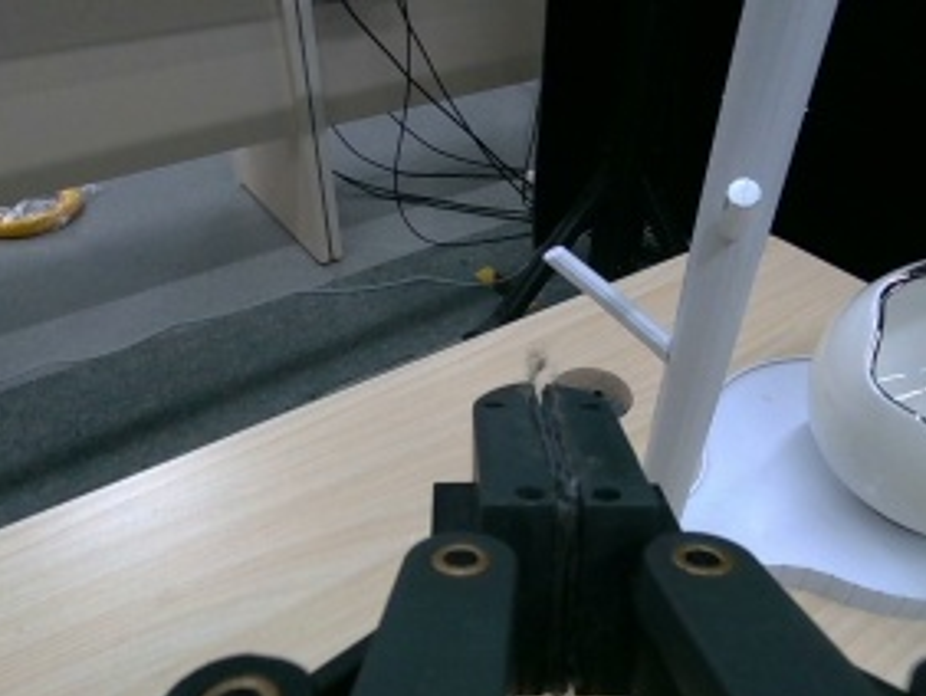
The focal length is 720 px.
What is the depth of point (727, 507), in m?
0.341
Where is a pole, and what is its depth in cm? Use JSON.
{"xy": [727, 267], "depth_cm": 20.5}
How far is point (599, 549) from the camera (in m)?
0.081
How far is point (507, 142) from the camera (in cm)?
203.0
